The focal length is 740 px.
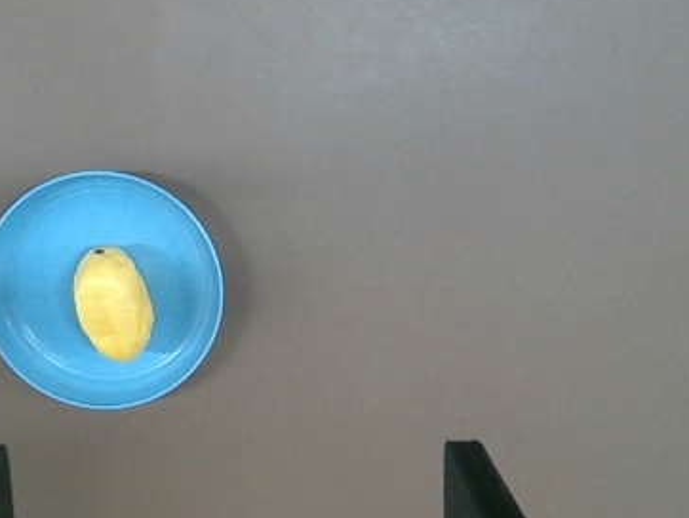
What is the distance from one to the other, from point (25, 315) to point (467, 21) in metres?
0.43

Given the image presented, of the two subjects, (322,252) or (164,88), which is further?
(322,252)

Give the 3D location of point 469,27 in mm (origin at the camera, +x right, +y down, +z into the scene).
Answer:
(99, -184, 582)

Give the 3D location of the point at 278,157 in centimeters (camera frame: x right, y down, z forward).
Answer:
(-5.4, -8.3, 59.2)

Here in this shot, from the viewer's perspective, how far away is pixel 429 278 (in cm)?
62.7

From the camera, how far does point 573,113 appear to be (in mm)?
605

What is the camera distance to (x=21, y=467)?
633 millimetres

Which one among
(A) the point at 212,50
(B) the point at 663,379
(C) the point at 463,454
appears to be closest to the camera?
(C) the point at 463,454

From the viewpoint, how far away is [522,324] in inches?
25.32

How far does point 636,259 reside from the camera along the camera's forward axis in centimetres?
63.9

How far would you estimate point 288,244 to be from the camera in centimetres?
60.9

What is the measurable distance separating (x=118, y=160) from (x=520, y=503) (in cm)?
45.5

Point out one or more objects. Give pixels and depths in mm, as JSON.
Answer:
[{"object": "plate", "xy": [23, 299], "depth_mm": 593}]

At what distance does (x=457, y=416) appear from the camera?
0.66 m

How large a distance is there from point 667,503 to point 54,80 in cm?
63.7

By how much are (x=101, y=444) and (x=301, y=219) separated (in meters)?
0.26

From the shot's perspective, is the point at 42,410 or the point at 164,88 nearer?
the point at 164,88

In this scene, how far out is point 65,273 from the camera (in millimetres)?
592
